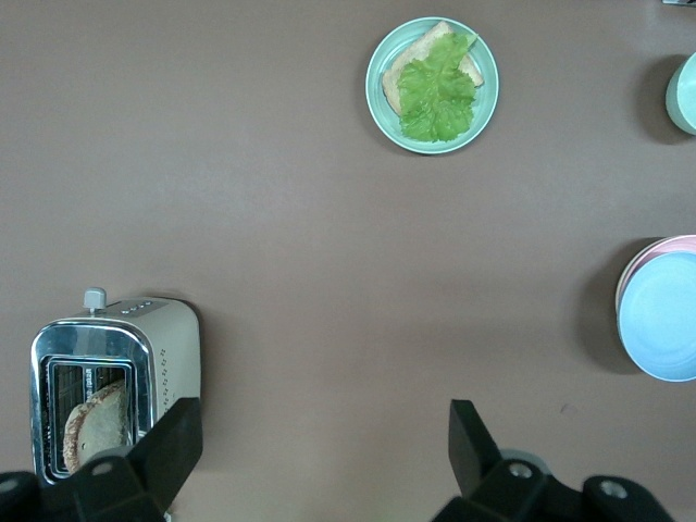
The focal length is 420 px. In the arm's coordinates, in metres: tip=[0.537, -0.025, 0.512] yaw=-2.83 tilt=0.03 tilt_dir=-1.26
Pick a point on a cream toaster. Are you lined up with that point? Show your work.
Cream toaster: at (134, 347)
Where the gripper would land: (345, 286)
Offset right in the picture ~ -0.252 m
Offset up in the picture ~ -0.051 m
Picture right, in the arm's axes = (cos(yaw), sin(yaw)) = (cos(-2.83), sin(-2.83)) = (-0.952, -0.307)
Picture up, in the arm's axes = (-sin(yaw), cos(yaw)) = (0.307, -0.952)
Move = offset right * picture right + offset up * picture up = -0.252 * (-0.952, -0.307) + (-0.051) * (0.307, -0.952) = (0.224, 0.126) m
Goal = tip + move = (0.537, -0.025) + (0.224, 0.126) = (0.761, 0.101) m
Distance to move = sqrt(0.224**2 + 0.126**2) = 0.257 m
Lined up (within 0.02 m)? 0.257 >= 0.02, so no
